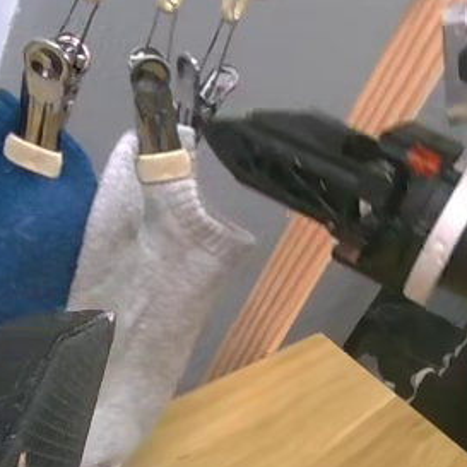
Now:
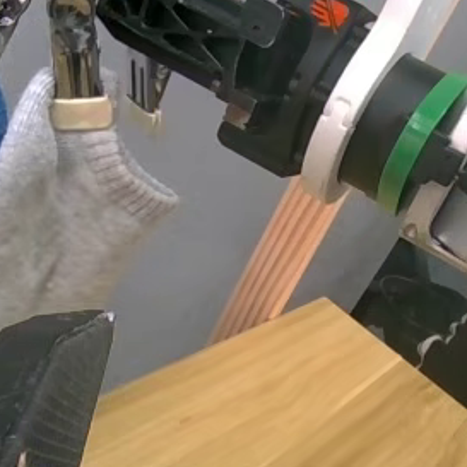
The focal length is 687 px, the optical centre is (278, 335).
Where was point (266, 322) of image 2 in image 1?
[263, 358]
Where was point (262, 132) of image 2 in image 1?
moved
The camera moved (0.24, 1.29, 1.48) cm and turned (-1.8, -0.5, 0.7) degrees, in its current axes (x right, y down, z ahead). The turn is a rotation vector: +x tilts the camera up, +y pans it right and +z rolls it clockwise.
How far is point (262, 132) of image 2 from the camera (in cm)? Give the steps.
Match in image 1: it moved, so can't triangulate
Depth ~ 21.5 cm
